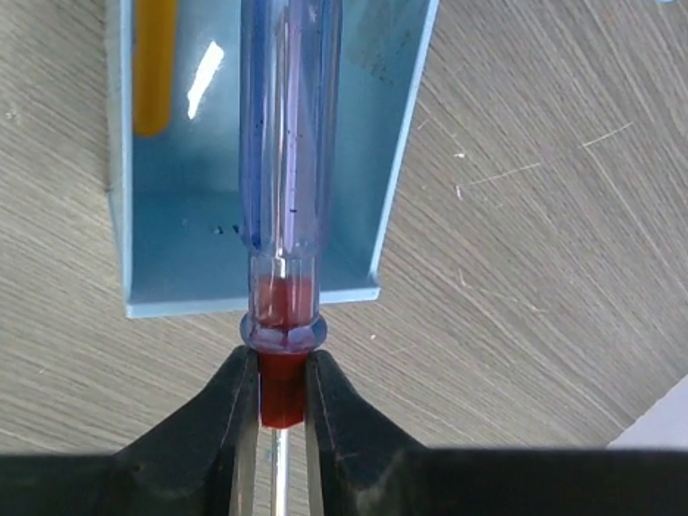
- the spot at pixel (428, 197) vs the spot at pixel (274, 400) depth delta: 137 mm
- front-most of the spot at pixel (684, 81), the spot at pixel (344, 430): the spot at pixel (344, 430)
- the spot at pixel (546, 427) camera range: 399 mm
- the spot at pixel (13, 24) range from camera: 168 mm
